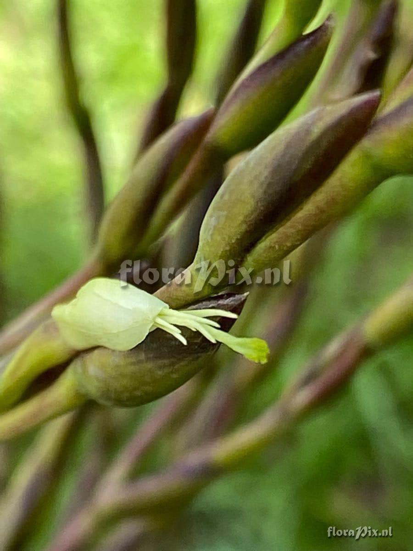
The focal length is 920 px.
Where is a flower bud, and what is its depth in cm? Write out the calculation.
Location: (148, 189)
Opposite edges: (102, 259), (209, 109)
Size in the image = √((209 − 102)² + (259 − 109)²) = 184 px
Physical size ≈ 2.0 cm
Distance = focal length × physical size / size in the image = 920 × 2.0 / 184 = 10.0 cm
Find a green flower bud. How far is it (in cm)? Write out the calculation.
Location: (272, 186)
Opposite edges: (162, 298), (375, 92)
Size in the image = √((375 − 162)² + (298 − 92)²) = 296 px
Physical size ≈ 2.7 cm
Distance = focal length × physical size / size in the image = 920 × 2.7 / 296 = 8.4 cm
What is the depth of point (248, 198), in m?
0.085
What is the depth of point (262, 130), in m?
0.098
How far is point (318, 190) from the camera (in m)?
0.086
